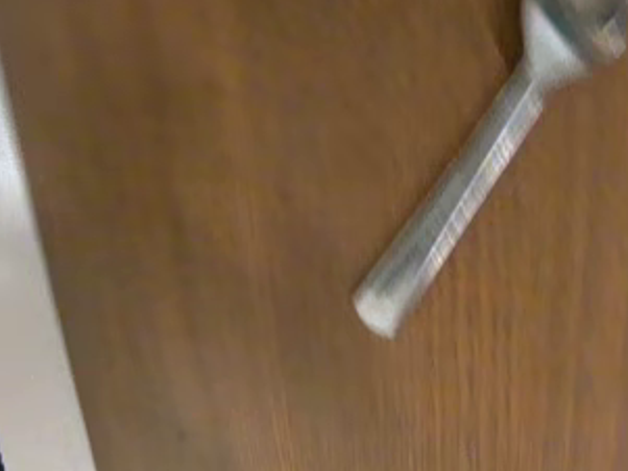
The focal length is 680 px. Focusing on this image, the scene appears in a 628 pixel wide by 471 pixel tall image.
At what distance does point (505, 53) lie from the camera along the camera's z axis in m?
0.21

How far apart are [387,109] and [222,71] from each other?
70mm

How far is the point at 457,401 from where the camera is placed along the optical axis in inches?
10.47

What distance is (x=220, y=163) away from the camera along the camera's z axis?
0.918 ft

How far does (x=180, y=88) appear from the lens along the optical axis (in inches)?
10.86

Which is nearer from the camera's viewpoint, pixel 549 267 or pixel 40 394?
pixel 549 267

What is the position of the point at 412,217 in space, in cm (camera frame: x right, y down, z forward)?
(3.6, -0.7, 24.6)

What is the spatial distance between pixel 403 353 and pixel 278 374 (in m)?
0.07

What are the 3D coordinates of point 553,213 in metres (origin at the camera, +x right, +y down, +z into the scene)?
(0.079, -0.007, 0.221)

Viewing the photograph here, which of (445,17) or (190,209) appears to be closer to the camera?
(445,17)

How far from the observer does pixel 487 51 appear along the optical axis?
0.21m

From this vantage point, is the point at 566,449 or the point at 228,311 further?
the point at 228,311

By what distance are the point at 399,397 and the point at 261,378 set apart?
0.07 m

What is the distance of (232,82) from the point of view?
26.2cm

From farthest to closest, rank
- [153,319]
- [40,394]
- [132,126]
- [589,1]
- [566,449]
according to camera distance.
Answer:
[40,394], [153,319], [132,126], [566,449], [589,1]

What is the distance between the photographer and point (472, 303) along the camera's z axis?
0.810ft

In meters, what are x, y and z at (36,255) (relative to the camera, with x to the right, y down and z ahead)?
(-0.148, 0.010, 0.362)

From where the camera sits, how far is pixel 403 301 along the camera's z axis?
26.1 cm

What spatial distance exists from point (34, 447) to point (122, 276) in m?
0.12

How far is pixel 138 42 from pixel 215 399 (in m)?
0.17

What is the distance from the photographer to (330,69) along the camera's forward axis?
24.0 centimetres

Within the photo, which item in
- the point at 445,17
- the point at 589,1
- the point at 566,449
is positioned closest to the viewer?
the point at 589,1

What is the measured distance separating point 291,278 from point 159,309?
8.2cm
